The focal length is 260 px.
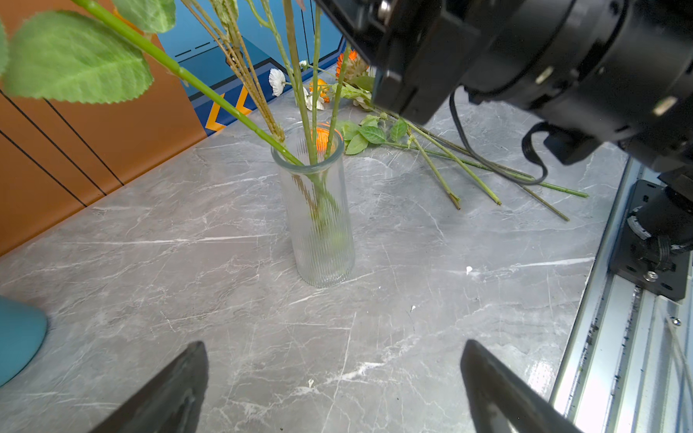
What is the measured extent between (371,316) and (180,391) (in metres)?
0.288

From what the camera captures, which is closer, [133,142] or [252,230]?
[252,230]

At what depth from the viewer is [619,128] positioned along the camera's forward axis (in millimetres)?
136

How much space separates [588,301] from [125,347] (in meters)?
0.593

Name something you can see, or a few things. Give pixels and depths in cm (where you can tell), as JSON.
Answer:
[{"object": "table", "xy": [214, 301], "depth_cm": 36.2}, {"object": "glass vase", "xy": [318, 220]}]

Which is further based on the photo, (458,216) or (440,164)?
(440,164)

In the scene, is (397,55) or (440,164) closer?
(397,55)

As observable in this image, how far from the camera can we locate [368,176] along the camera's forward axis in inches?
19.34

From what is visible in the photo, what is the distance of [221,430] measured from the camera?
0.280 m

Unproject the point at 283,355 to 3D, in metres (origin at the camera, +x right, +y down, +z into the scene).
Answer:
(-0.077, 0.156, 0.320)

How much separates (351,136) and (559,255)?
0.391 metres

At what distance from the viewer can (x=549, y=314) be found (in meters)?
0.339

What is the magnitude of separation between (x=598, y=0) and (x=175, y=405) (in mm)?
204

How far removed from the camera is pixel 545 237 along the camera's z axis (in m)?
0.402

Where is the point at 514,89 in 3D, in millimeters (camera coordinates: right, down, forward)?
(80, -57, 125)

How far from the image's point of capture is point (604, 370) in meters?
0.307

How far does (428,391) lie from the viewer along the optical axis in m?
0.295

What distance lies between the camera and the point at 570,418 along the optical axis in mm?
284
